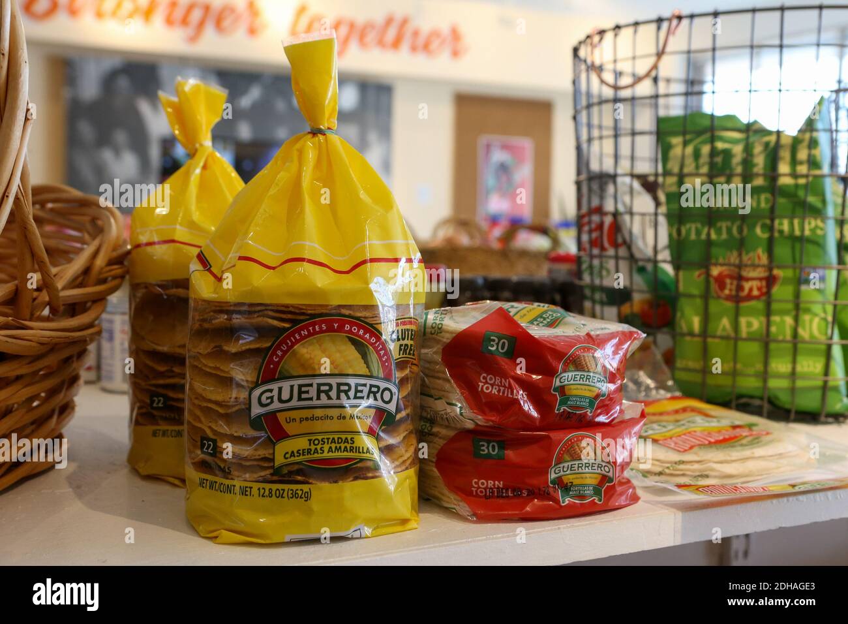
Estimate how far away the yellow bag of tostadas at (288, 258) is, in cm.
53.0
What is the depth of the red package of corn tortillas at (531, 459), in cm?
58.5
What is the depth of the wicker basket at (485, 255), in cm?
164.7
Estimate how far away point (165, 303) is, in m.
0.68
